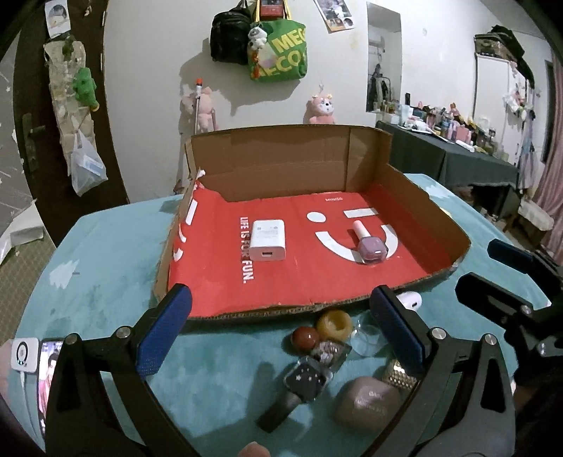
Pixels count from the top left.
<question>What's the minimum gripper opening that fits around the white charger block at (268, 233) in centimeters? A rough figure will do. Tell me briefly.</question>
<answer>About 4 cm, judging by the image.</answer>
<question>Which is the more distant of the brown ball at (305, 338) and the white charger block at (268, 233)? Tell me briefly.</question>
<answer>The white charger block, I'd say.</answer>
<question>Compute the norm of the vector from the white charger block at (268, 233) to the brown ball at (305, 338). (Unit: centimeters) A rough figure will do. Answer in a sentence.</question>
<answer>The distance is about 15 cm.</answer>
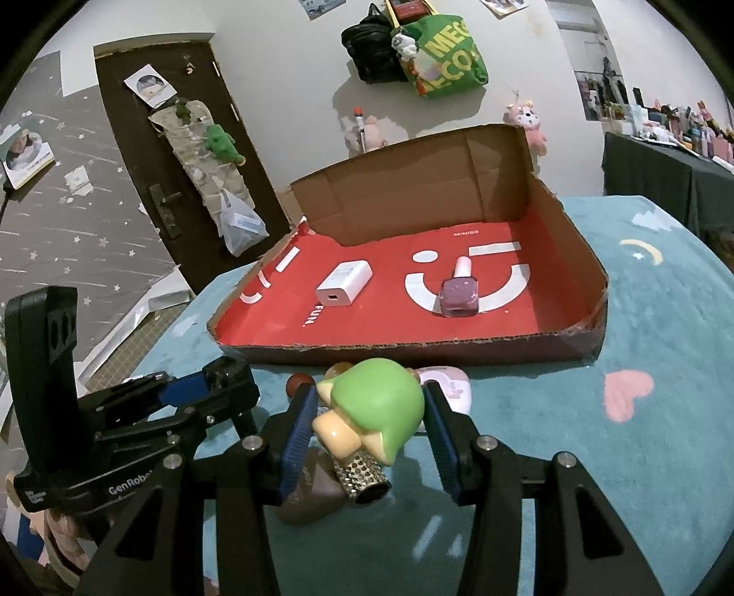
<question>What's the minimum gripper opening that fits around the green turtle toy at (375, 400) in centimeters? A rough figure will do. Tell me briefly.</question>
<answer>About 4 cm, judging by the image.</answer>
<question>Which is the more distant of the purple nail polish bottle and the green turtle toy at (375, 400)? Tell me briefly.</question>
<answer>The purple nail polish bottle, I'd say.</answer>
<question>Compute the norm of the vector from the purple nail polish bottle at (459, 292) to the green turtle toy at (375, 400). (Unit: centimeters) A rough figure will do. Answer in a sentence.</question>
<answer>The distance is about 16 cm.</answer>
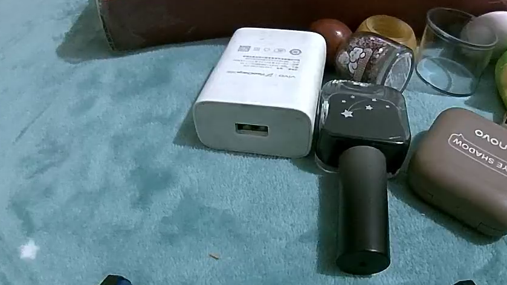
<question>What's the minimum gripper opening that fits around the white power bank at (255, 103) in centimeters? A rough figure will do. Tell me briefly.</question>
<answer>About 4 cm, judging by the image.</answer>
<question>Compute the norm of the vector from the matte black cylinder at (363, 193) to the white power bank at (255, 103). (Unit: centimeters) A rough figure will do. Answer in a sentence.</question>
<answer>The distance is about 5 cm.</answer>
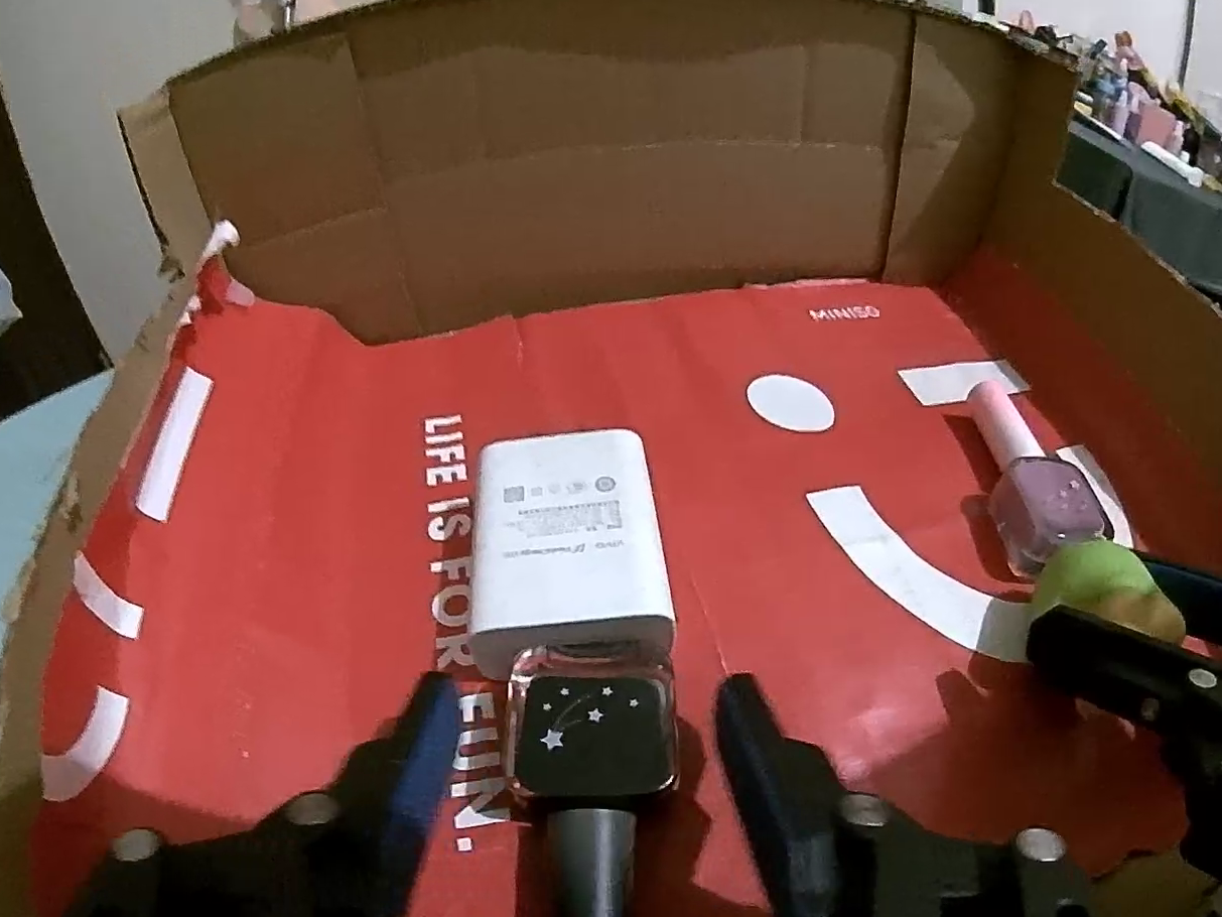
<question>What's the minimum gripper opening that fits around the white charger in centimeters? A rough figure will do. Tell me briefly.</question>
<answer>About 4 cm, judging by the image.</answer>
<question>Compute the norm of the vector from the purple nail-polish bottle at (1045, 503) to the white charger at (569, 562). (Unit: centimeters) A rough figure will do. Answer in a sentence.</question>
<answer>The distance is about 14 cm.</answer>
